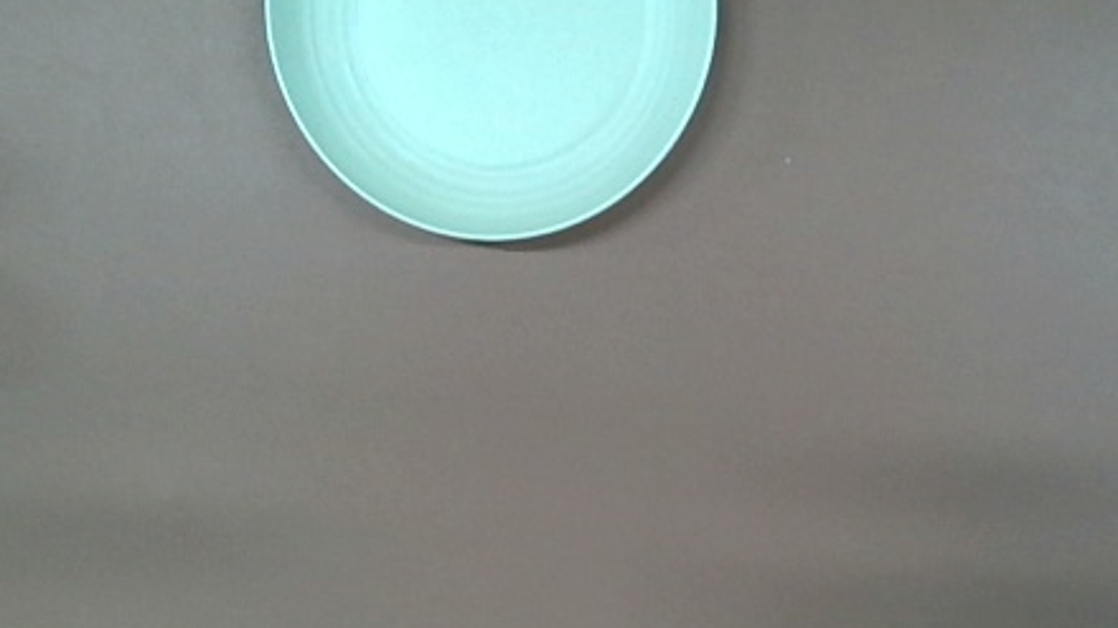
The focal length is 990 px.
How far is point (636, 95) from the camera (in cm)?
50.7
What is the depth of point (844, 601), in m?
0.551
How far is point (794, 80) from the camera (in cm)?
51.0
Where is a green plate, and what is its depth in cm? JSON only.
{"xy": [494, 1], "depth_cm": 50.8}
